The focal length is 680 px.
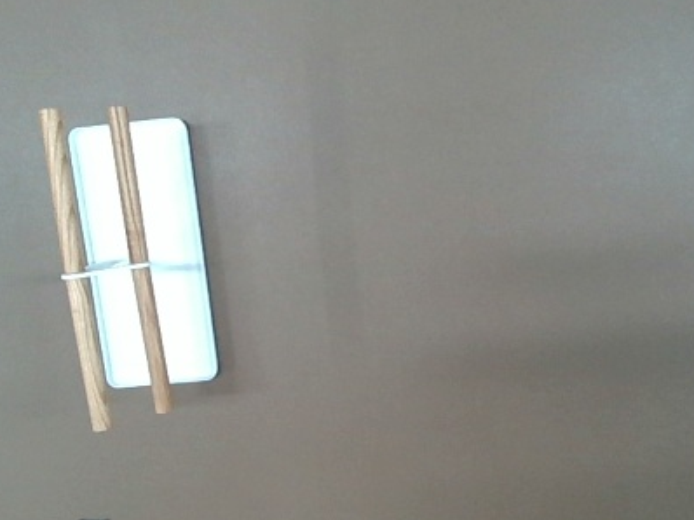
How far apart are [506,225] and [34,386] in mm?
474

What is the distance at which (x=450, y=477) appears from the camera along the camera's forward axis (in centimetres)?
64.3

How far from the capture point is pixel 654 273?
0.618 meters

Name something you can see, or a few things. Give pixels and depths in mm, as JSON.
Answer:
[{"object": "rack", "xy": [142, 302], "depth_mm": 528}]

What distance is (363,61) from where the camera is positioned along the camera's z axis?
60.8cm

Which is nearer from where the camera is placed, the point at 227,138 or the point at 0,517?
the point at 227,138

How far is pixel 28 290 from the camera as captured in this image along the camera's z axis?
638 millimetres

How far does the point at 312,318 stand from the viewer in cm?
63.2

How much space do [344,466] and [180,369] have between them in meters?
0.183

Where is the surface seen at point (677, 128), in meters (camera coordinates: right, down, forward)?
(0.295, -0.117, 0.605)

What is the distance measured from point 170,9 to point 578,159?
38.4 centimetres

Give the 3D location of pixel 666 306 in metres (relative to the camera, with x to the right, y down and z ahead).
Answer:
(0.298, 0.043, 0.621)

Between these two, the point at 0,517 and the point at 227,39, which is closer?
the point at 227,39

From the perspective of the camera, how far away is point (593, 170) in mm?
611

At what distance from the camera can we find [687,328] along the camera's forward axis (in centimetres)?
62.2

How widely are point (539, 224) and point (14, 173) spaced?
482mm

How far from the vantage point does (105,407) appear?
51.5cm
